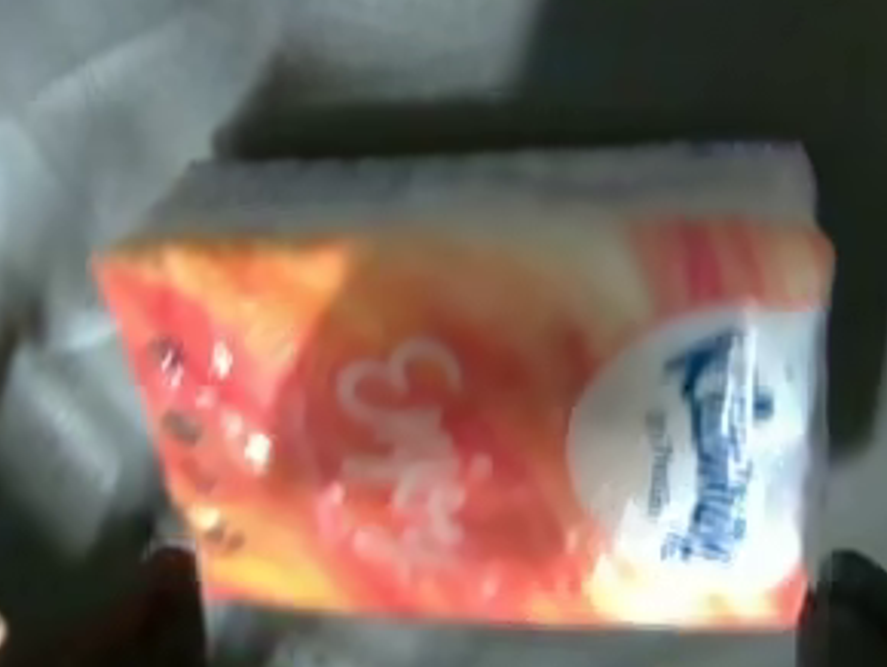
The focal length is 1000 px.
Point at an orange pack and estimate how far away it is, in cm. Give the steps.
Position in the image: (472, 353)
Opposite edges: (139, 387), (815, 387)
Apparent span = 815 - 139 = 676 px
Real span ≈ 6.4 cm
Depth = focal length · real span / apparent span = 1000 · 6.4 / 676 = 9.5 cm
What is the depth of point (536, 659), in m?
0.154
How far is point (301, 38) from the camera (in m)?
0.117
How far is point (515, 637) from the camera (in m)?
0.153
